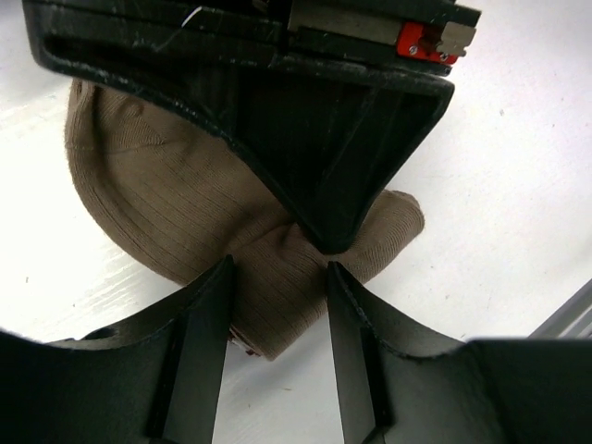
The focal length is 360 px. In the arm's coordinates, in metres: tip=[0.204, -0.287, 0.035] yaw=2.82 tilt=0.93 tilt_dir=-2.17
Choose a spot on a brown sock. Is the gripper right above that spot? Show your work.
Brown sock: at (165, 187)
Going straight down, the gripper lands at: (280, 267)
Gap right in the picture ≈ -0.045 m
Gap up in the picture ≈ 0.033 m
Picture right, in the arm's axes = (cos(yaw), sin(yaw)) = (cos(2.82), sin(2.82)) = (-0.949, 0.316)
Picture up, in the arm's axes = (-sin(yaw), cos(yaw)) = (-0.316, -0.949)
Move = gap right × picture right + gap up × picture up = -0.045 × (-0.949, 0.316) + 0.033 × (-0.316, -0.949) = (0.032, -0.046) m
Goal = tip + move = (0.204, -0.287) + (0.032, -0.046) = (0.236, -0.333) m
Length of the move = √(0.032² + (-0.046)²) = 0.056 m
Lined up (within 0.02 m)? 0.056 ≥ 0.02, so no
